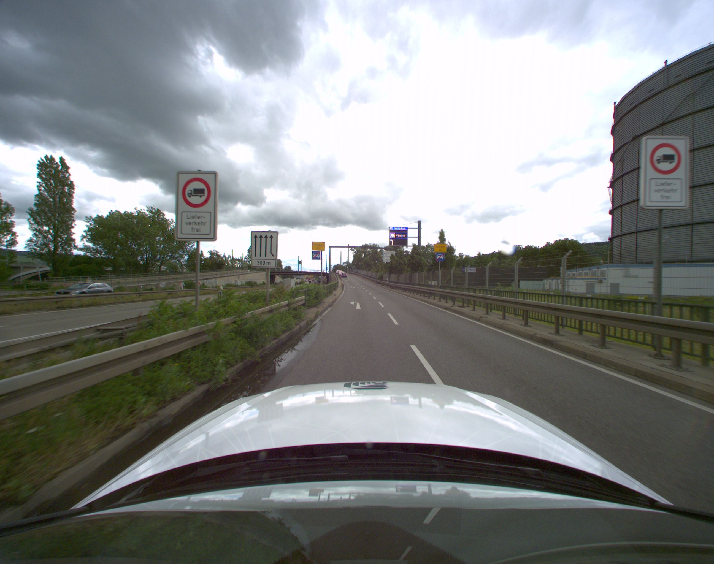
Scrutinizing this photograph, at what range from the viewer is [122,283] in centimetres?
4673

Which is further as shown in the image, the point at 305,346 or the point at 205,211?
the point at 305,346

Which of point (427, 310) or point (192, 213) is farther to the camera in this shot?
point (427, 310)

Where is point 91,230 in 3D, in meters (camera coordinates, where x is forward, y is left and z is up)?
(46.35, 46.87, 8.48)

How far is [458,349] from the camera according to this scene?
19.8ft

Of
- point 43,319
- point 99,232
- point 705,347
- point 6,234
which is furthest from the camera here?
point 99,232

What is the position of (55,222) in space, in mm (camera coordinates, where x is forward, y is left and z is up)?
(42235, 48461, 9094)

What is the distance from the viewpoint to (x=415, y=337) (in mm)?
7288

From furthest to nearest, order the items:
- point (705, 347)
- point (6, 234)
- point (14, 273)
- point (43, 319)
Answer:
1. point (14, 273)
2. point (6, 234)
3. point (43, 319)
4. point (705, 347)

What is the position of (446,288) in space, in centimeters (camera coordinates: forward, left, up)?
(1819, -578, -57)

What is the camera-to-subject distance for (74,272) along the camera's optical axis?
4794cm

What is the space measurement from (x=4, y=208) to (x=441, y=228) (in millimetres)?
61795

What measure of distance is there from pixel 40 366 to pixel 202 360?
238 centimetres

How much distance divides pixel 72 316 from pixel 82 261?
5725cm

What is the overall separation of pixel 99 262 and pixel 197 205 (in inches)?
2757

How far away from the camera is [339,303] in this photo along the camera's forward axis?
17960 millimetres

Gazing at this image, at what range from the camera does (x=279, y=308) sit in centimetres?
777

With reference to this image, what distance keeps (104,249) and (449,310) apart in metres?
60.7

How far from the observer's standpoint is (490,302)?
414 inches

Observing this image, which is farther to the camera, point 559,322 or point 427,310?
point 427,310

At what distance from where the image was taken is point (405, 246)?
34.0 m

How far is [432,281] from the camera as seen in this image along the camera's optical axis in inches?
882

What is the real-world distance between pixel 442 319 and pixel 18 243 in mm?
65403
